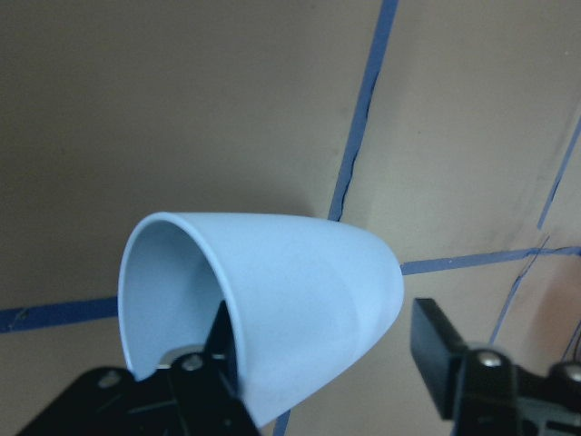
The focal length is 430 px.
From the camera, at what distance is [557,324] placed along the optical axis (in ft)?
1.65

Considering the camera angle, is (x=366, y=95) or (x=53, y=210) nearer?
(x=53, y=210)

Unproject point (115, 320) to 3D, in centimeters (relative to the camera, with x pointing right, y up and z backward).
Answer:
(-7.7, -4.4, -17.8)

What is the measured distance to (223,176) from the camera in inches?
7.14

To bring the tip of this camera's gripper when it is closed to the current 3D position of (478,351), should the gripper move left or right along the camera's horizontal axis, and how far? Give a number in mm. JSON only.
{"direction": "right", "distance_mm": 36}

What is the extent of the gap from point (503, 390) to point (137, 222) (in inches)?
5.37

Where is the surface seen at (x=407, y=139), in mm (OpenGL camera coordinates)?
(61, 43, -236)

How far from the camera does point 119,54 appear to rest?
143mm

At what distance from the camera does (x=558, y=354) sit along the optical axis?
551 millimetres

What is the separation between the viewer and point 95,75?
0.14 m

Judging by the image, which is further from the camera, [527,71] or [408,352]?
[408,352]

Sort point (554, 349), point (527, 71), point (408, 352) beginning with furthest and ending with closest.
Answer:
point (554, 349) → point (408, 352) → point (527, 71)

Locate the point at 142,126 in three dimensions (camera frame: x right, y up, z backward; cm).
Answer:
(-5.7, 3.3, -15.5)

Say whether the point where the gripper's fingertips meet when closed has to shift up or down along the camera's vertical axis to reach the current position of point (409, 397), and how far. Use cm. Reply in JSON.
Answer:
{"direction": "down", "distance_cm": 11.4}

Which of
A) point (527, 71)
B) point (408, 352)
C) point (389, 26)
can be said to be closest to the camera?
point (389, 26)

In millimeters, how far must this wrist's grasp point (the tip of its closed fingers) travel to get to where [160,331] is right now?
69

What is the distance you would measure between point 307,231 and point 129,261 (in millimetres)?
69

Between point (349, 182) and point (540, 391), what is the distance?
0.14 meters

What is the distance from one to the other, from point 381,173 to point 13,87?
171 millimetres

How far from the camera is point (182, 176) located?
0.17 meters

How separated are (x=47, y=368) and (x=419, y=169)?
0.692 ft

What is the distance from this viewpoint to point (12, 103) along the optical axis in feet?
0.43

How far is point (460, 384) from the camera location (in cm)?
9.8

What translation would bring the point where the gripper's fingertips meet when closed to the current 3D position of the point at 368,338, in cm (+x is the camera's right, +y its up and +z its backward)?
(1.7, -1.1, -1.5)

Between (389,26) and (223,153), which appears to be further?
(389,26)

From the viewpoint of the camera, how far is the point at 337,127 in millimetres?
206

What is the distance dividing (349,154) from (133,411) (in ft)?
0.51
